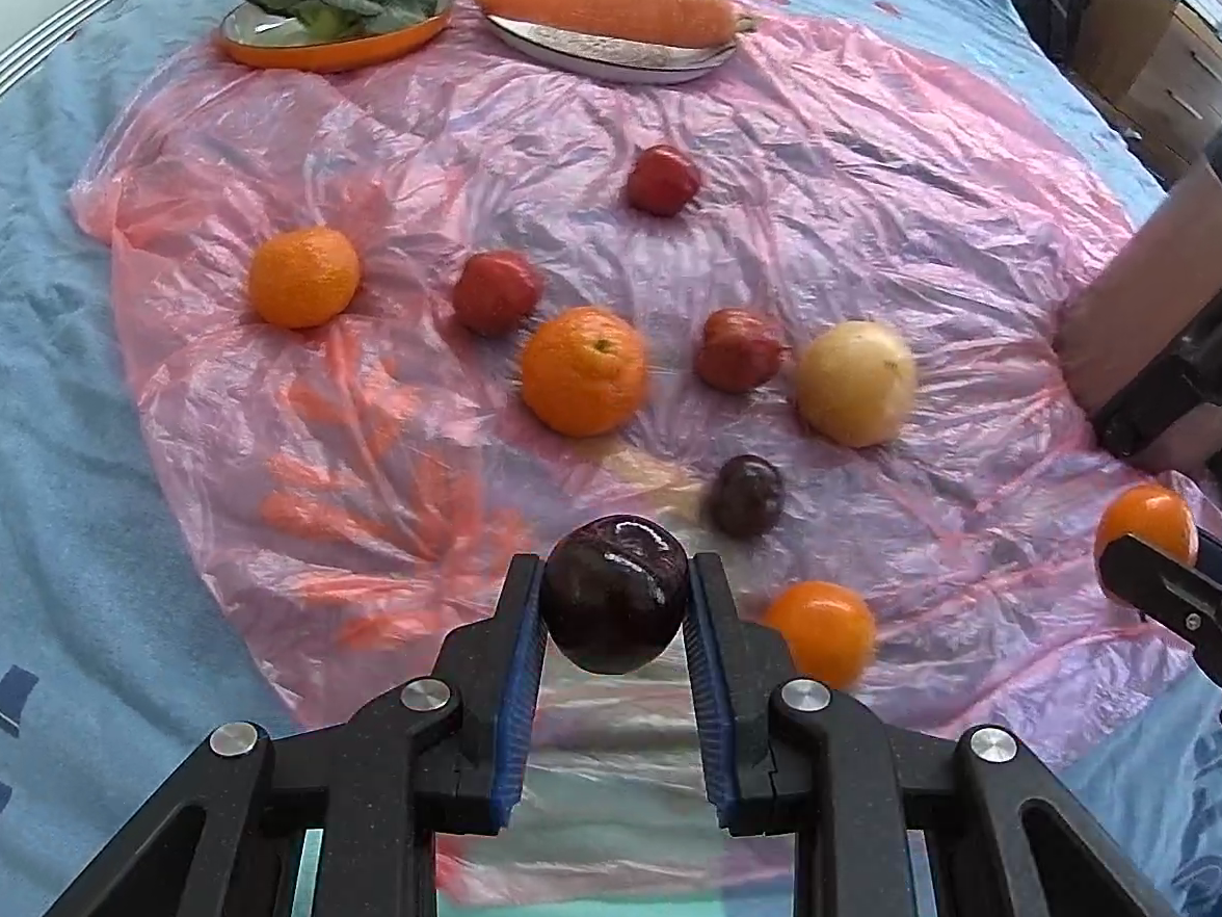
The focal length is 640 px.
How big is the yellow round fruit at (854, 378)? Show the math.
True span ≈ 5.1 cm
Edge pixels: (854, 320), (854, 448)
Apparent span = 448 − 320 = 128 px
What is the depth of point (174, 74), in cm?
29.3
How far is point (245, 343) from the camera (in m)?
0.21
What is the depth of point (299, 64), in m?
0.32
